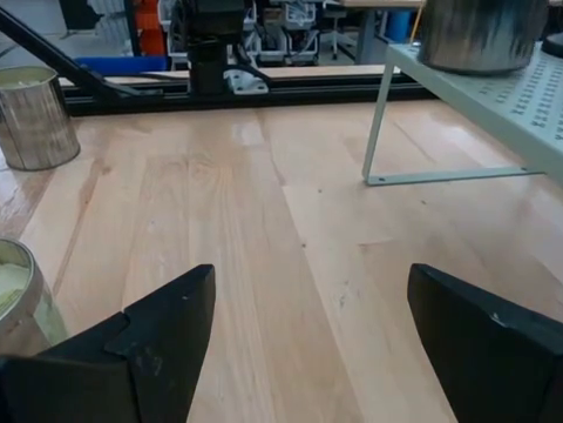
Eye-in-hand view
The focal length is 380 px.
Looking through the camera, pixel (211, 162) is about 17 inches away.
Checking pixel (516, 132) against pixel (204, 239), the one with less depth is pixel (516, 132).
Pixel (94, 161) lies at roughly 16 inches from the camera.
